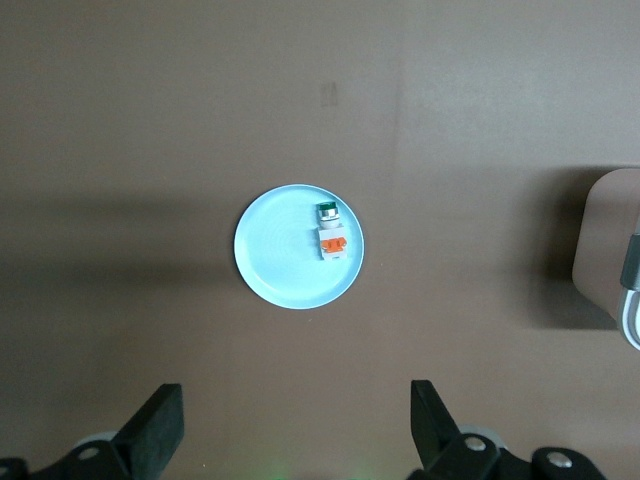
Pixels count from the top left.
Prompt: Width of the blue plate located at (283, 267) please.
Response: Around 184 millimeters.

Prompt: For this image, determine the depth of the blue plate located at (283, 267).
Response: Around 571 millimeters.

